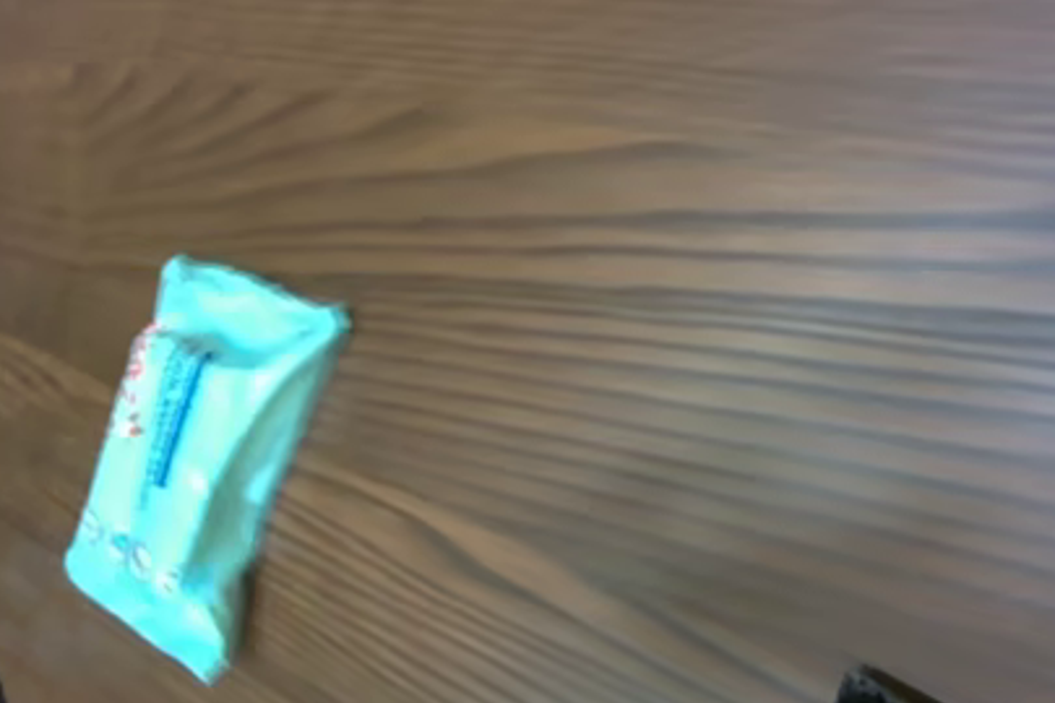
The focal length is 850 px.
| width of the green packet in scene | 6.3 centimetres |
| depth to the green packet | 27.7 centimetres |
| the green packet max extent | 12.9 centimetres |
